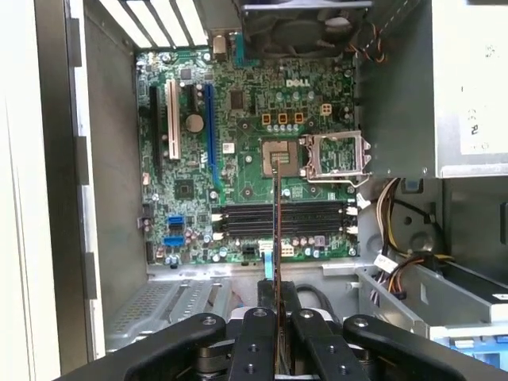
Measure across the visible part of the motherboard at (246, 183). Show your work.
Actual size ≈ 23.8 cm
Edge pixels: (242, 46), (249, 264)
Apparent size = √((249 - 242)² + (264 - 46)²) = 218 px
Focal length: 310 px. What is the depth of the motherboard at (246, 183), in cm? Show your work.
Depth = focal length × actual size / apparent size = 310 × 23.8 / 218 = 33.8 cm
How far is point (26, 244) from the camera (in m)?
0.37
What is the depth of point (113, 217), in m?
0.29
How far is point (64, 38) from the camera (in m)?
0.20
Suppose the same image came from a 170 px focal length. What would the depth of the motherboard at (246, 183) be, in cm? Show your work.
Depth = focal length × actual size / apparent size = 170 × 23.8 / 218 = 18.6 cm
